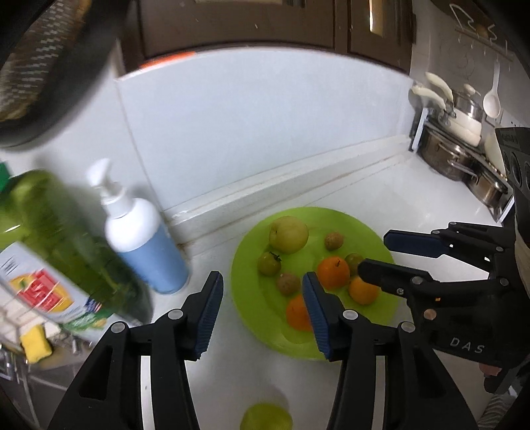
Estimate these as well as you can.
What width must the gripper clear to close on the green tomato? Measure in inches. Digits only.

1

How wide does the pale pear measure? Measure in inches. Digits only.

2

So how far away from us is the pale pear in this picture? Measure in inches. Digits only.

10

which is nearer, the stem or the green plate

stem

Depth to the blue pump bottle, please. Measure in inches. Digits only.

6

